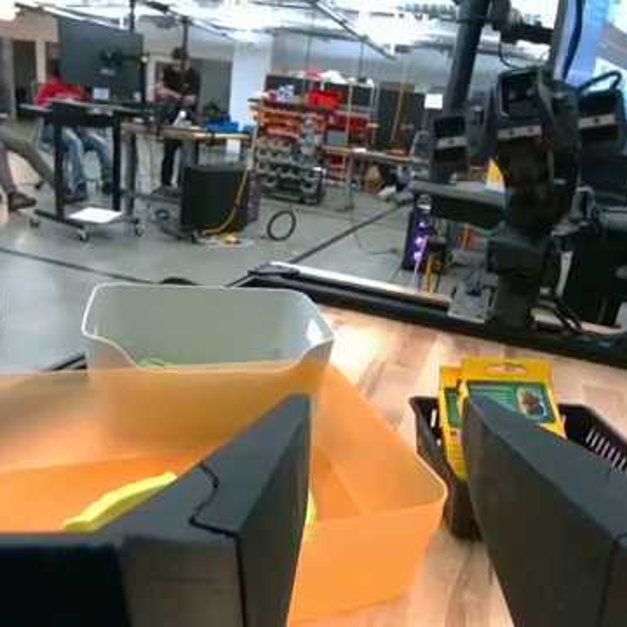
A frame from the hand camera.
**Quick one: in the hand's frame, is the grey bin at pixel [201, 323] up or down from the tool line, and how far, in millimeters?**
Down 119mm.

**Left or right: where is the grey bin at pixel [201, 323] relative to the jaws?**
Left.

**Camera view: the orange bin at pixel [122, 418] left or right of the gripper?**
Left.

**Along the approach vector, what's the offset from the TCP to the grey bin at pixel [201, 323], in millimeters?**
Approximately 372mm.

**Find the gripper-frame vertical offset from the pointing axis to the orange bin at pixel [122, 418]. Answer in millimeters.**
Down 145mm.

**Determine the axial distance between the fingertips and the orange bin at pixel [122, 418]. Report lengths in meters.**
Approximately 0.249m.

